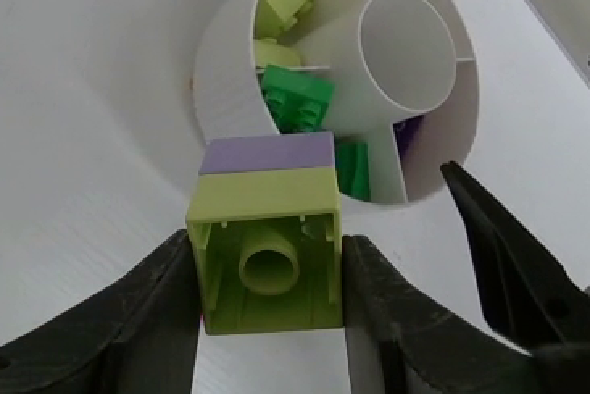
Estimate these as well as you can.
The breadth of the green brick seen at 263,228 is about 3 cm.
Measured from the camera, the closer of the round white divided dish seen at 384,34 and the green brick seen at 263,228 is the green brick.
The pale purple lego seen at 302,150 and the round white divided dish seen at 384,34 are 20 cm apart.
